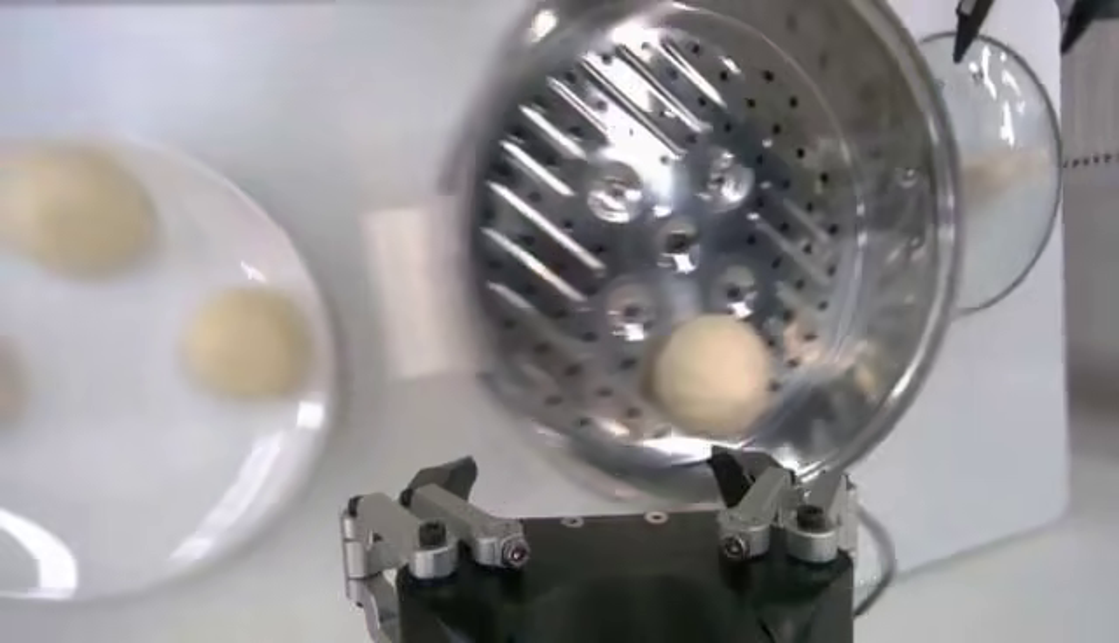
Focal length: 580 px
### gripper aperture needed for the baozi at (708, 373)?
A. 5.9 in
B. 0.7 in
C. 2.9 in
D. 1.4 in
C.

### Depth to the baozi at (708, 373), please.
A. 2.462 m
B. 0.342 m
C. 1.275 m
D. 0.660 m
B.

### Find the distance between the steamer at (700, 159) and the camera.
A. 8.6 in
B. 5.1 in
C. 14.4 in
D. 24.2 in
C.

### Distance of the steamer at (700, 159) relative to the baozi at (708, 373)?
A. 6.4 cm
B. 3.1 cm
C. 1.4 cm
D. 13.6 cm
D.

